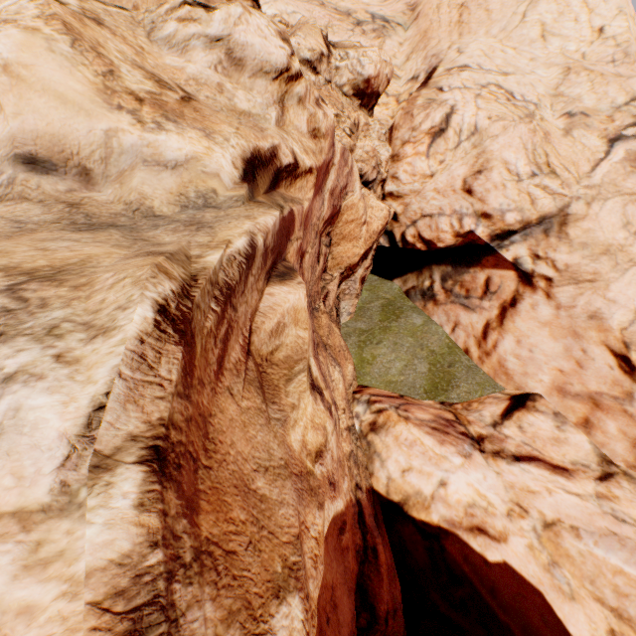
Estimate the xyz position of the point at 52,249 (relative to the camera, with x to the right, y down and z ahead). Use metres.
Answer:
(-2.09, -0.53, 2.50)

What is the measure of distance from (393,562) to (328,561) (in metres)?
4.16

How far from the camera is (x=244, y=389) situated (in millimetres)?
3520

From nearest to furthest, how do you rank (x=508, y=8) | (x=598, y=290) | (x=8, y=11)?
(x=8, y=11) < (x=598, y=290) < (x=508, y=8)

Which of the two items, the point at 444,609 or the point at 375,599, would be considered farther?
the point at 444,609

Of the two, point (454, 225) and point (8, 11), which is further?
point (454, 225)

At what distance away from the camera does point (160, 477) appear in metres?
1.68

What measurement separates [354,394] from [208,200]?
8.82 m

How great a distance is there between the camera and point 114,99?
3.98 meters

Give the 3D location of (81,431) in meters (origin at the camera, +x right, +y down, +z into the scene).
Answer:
(-1.16, 0.56, 1.56)

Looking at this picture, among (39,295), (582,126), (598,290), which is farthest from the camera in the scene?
(582,126)

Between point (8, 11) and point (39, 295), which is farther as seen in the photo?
point (8, 11)

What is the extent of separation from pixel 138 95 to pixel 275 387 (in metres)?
4.25

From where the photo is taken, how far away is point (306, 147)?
6711mm

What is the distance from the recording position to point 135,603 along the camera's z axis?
1334 millimetres

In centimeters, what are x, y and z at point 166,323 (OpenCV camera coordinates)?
(-96, 3, 202)

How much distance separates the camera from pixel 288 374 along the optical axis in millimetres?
4680

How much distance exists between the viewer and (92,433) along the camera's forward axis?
1.56 meters

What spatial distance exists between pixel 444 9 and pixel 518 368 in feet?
69.3

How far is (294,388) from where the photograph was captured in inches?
184

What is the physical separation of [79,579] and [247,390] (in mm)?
2321

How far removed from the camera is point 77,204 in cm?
376

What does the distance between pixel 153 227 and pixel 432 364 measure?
40.7ft
